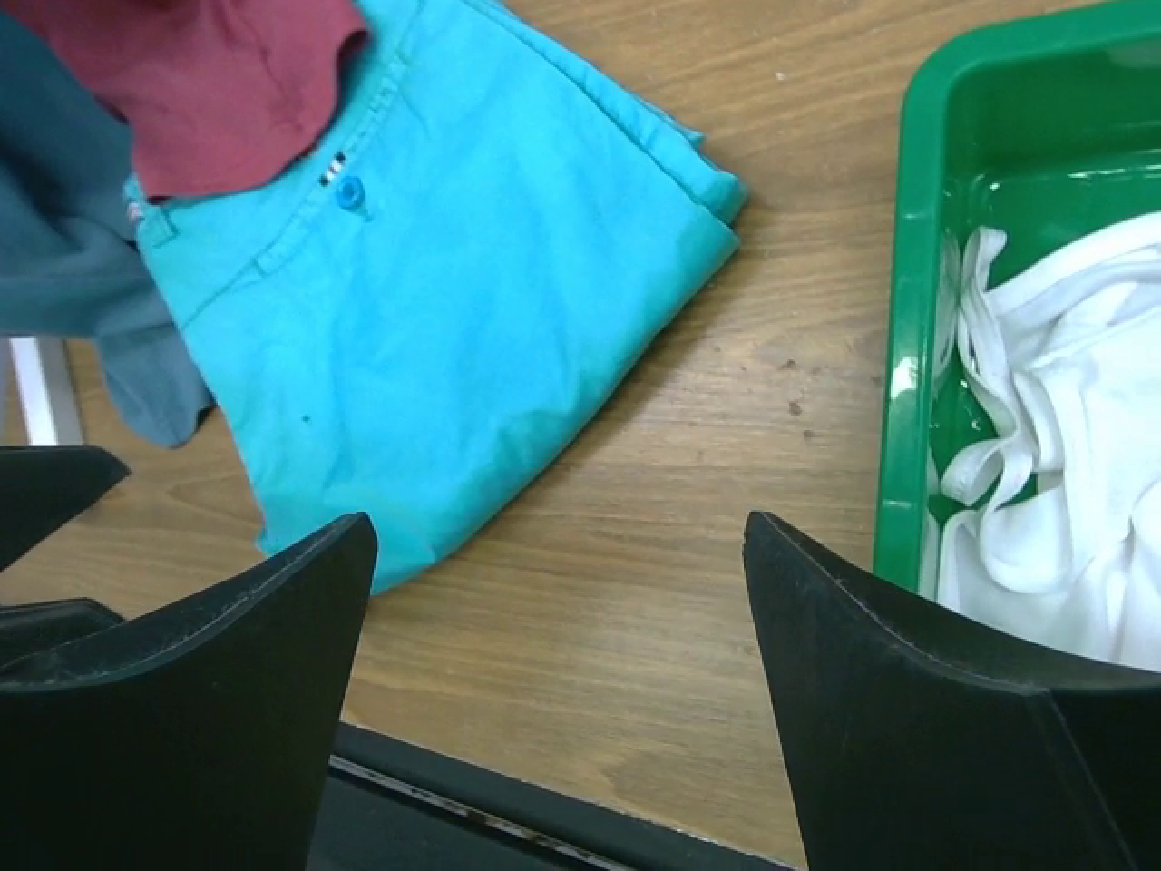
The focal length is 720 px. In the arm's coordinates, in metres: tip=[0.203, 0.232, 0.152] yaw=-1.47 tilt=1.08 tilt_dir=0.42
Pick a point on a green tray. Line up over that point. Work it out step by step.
Green tray: at (1029, 137)
Spot straight below the gripper: (758, 527)
Gap right in the image ~ 0.096 m
Gap up in the image ~ 0.113 m
Image right, in the arm's axes = (cos(yaw), sin(yaw)) = (cos(-1.47), sin(-1.47)) = (0.101, -0.995)
Image up, in the arm's axes = (-sin(yaw), cos(yaw)) = (0.995, 0.101)
Move = gap right * image right + gap up * image up = 0.096 * (0.101, -0.995) + 0.113 * (0.995, 0.101) = (0.122, -0.084) m
Goal = tip + move = (0.203, 0.232) + (0.122, -0.084) = (0.325, 0.148) m
Distance to move = sqrt(0.122**2 + (-0.084)**2) = 0.148 m
Lined up to begin with (within 0.02 m)? 0.148 >= 0.02, so no
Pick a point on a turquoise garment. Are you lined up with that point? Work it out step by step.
Turquoise garment: at (409, 316)
Spot straight below the gripper: (758, 527)
Gap right in the image ~ -0.146 m
Gap up in the image ~ 0.097 m
Image right, in the arm's axes = (cos(yaw), sin(yaw)) = (cos(-1.47), sin(-1.47)) = (0.101, -0.995)
Image up, in the arm's axes = (-sin(yaw), cos(yaw)) = (0.995, 0.101)
Move = gap right * image right + gap up * image up = -0.146 * (0.101, -0.995) + 0.097 * (0.995, 0.101) = (0.082, 0.155) m
Goal = tip + move = (0.203, 0.232) + (0.082, 0.155) = (0.285, 0.387) m
Distance to move = sqrt(0.082**2 + 0.155**2) = 0.175 m
Lined up (within 0.02 m)? 0.175 >= 0.02, so no
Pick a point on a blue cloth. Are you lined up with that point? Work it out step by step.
Blue cloth: at (75, 280)
Spot straight below the gripper: (758, 527)
Gap right in the image ~ -0.364 m
Gap up in the image ~ 0.144 m
Image right, in the arm's axes = (cos(yaw), sin(yaw)) = (cos(-1.47), sin(-1.47)) = (0.101, -0.995)
Image up, in the arm's axes = (-sin(yaw), cos(yaw)) = (0.995, 0.101)
Move = gap right * image right + gap up * image up = -0.364 * (0.101, -0.995) + 0.144 * (0.995, 0.101) = (0.107, 0.377) m
Goal = tip + move = (0.203, 0.232) + (0.107, 0.377) = (0.310, 0.609) m
Distance to move = sqrt(0.107**2 + 0.377**2) = 0.392 m
Lined up (within 0.02 m)? 0.392 >= 0.02, so no
